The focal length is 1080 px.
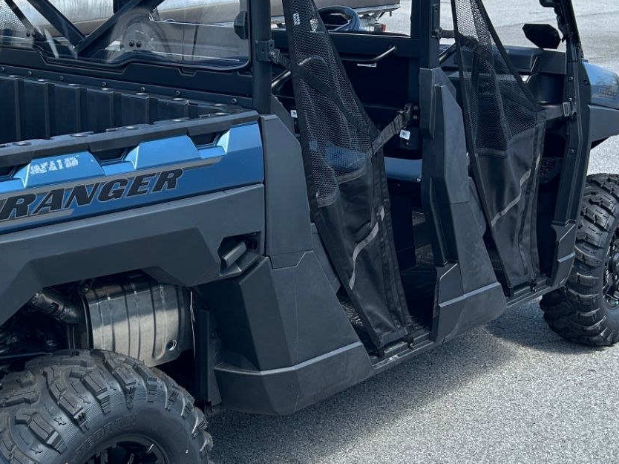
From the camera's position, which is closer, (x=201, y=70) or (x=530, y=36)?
(x=201, y=70)

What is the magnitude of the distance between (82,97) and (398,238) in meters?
1.56

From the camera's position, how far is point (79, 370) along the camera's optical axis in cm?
293

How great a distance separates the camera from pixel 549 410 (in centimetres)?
482

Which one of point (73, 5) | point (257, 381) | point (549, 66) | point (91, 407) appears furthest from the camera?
point (549, 66)

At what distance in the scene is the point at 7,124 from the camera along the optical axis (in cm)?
410

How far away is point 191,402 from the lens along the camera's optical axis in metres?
3.19

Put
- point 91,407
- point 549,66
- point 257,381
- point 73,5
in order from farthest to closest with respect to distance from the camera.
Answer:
point 549,66, point 73,5, point 257,381, point 91,407

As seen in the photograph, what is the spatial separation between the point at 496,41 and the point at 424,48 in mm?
428

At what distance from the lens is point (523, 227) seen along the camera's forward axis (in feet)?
15.0

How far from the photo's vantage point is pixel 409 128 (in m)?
4.20

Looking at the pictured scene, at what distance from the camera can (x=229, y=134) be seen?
3.18 meters

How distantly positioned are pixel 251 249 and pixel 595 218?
7.64ft

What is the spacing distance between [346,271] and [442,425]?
1.24 meters

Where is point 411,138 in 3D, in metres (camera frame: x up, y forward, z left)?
(0.39, 4.56, -0.42)

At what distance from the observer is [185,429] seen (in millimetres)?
3138

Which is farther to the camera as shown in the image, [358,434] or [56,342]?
[358,434]

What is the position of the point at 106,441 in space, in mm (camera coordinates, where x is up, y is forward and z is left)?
(-571, 2913, 553)

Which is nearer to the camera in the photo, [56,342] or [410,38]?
[56,342]

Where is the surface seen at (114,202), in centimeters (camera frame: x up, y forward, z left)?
(8, 287, 52)

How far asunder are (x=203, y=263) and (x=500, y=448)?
6.05 feet

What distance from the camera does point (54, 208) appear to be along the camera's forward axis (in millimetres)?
2728

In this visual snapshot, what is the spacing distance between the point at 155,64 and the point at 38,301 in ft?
3.49
